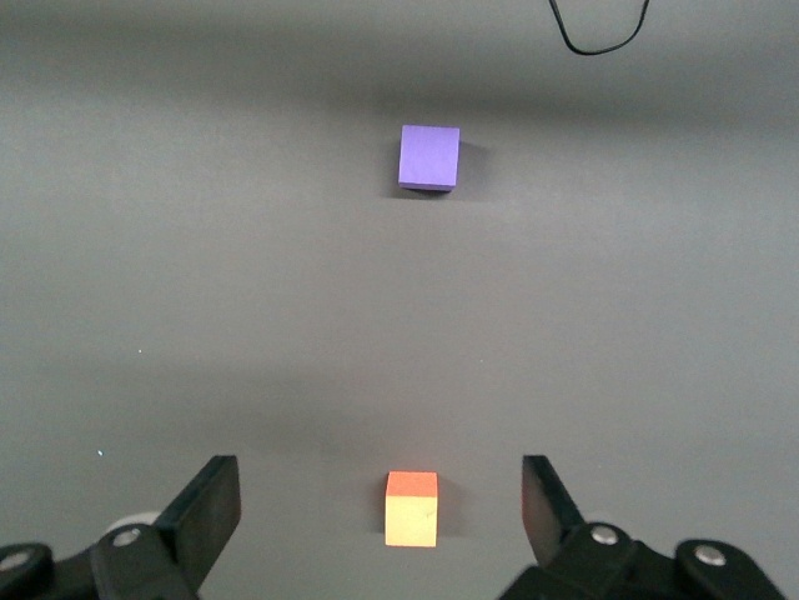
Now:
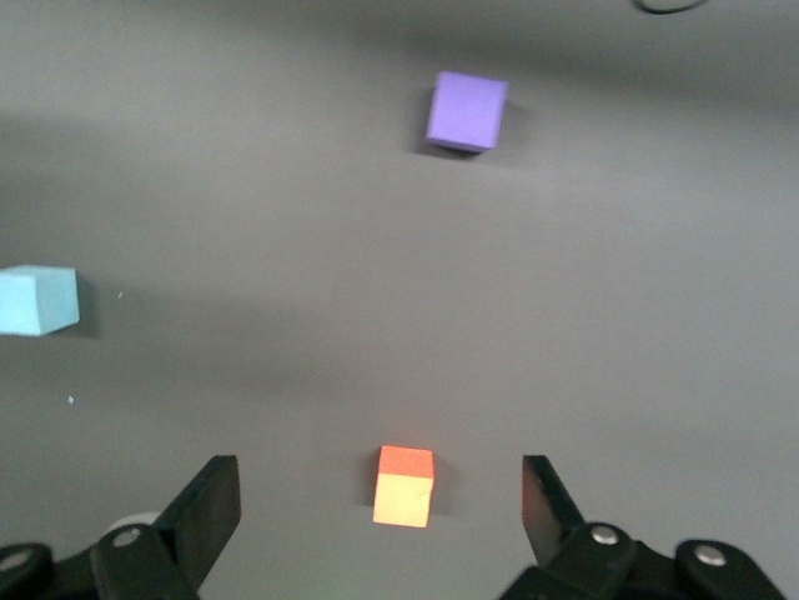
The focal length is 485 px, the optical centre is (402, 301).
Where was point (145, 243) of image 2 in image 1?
[158, 301]
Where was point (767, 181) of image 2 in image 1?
[715, 189]
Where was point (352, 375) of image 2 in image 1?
[354, 405]
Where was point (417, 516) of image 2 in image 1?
[426, 536]
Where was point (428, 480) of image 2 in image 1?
[434, 499]
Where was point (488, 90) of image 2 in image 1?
[446, 136]
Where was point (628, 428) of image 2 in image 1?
[622, 433]
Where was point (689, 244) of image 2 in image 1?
[653, 253]
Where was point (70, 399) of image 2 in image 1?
[99, 453]
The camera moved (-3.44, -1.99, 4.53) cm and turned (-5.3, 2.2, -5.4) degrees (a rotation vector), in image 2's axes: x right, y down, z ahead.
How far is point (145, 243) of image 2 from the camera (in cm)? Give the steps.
Match in image 1: (158, 301)
Lens distortion: small
Without the rotation = (158, 301) rotated by (5.3, -2.2, 5.4) degrees = (136, 231)
Disparity in y = 231 - 243 = -12 px
Pixels from centre = 231 - 301 = -70 px
Depth = (focal length · move down - pixels from centre · move ahead) / disparity = (485 · (-1.99) - (-70) · 4.53) / (-12) = (-965.15 - (-317.1)) / (-12) = -648.05 / (-12) = 54.0 cm
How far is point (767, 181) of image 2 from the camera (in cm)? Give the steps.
Match in image 1: (715, 189)
Lens distortion: small
Without the rotation = (715, 189) rotated by (5.3, -2.2, 5.4) degrees = (707, 173)
Disparity in x = 707 - 767 = -60 px
Pixels from centre = 707 - 402 = 305 px
Depth = (focal length · move right - pixels from centre · move ahead) / disparity = (485 · (-3.44) - 305 · 4.53) / (-60) = (-1668.4 - 1381.65) / (-60) = -3050.05 / (-60) = 50.8 cm
